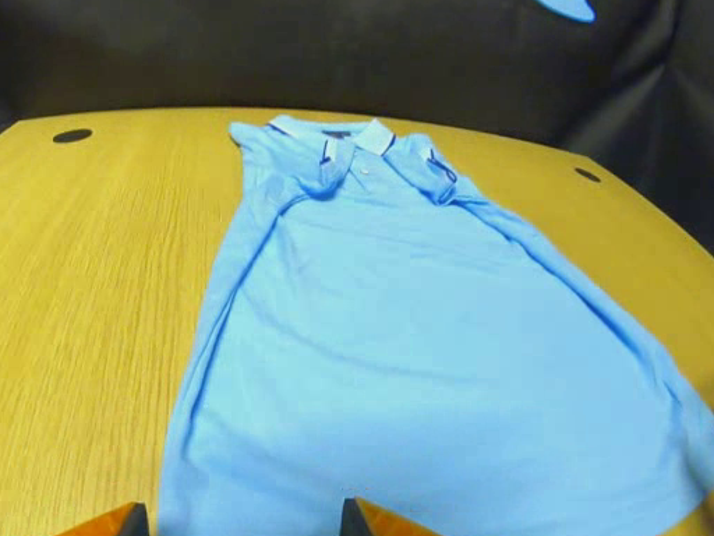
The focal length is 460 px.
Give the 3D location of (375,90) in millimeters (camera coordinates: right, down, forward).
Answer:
(45, -327, 673)

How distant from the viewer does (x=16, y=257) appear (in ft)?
0.85

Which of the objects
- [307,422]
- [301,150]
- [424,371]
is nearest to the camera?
[307,422]

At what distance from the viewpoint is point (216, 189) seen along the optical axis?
15.34 inches

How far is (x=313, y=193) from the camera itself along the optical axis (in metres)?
0.39

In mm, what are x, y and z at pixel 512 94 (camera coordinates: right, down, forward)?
(295, -357, 718)

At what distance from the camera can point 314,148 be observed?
49.7 centimetres

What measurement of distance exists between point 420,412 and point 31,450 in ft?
0.66

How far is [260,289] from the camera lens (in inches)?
11.05

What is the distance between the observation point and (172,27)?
20.25 inches

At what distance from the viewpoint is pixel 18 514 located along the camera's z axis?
0.12m

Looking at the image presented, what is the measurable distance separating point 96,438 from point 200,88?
60.6 cm

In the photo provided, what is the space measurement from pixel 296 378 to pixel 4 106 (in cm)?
68.3

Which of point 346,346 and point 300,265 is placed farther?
point 300,265

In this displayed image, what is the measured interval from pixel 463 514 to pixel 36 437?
0.21 meters

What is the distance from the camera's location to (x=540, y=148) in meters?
0.78

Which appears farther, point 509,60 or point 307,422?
point 509,60

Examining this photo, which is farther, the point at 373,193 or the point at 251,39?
the point at 251,39

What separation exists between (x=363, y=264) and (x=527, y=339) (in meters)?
0.13

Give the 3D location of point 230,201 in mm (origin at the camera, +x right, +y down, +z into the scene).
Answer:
(-107, -67, 372)

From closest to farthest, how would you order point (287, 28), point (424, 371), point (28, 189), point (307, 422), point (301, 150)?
point (307, 422) < point (424, 371) < point (28, 189) < point (301, 150) < point (287, 28)

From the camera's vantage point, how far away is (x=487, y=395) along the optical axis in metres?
0.24

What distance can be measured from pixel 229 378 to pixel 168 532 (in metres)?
0.10
